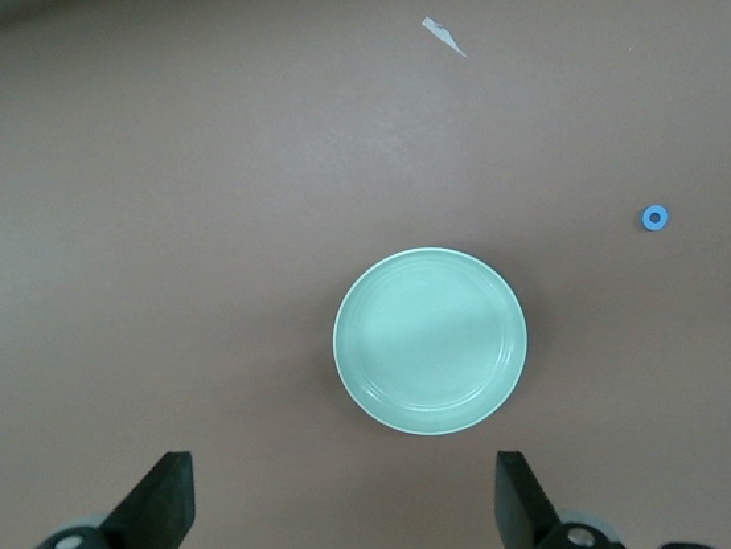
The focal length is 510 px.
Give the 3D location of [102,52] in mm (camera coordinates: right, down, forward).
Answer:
(-271, -229, 528)

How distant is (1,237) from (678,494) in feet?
2.62

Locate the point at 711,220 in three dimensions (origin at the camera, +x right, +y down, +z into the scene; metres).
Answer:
(0.356, -0.056, 0.513)

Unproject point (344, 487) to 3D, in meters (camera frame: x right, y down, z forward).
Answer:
(-0.024, 0.241, 0.582)

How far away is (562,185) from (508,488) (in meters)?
0.44

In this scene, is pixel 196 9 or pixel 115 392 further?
pixel 115 392

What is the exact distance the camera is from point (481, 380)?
543 mm

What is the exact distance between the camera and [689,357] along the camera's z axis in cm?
53.5

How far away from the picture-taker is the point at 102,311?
0.57m

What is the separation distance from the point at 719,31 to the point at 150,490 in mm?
611

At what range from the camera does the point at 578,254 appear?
527 millimetres

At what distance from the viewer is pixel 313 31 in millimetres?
512

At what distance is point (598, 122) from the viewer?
19.95 inches

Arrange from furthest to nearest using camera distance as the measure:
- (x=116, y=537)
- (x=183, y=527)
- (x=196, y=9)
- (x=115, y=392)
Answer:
1. (x=115, y=392)
2. (x=196, y=9)
3. (x=183, y=527)
4. (x=116, y=537)

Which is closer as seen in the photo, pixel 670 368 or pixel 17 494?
pixel 670 368

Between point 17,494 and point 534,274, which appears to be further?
point 17,494

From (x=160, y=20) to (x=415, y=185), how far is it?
1.014 ft

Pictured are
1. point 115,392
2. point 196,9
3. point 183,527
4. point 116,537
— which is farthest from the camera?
point 115,392

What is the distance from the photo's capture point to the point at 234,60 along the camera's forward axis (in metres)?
0.52

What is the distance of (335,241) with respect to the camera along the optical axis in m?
0.54

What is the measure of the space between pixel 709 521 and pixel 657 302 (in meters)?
0.26

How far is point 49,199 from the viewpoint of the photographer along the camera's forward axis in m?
0.56

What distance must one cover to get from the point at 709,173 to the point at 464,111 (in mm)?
257
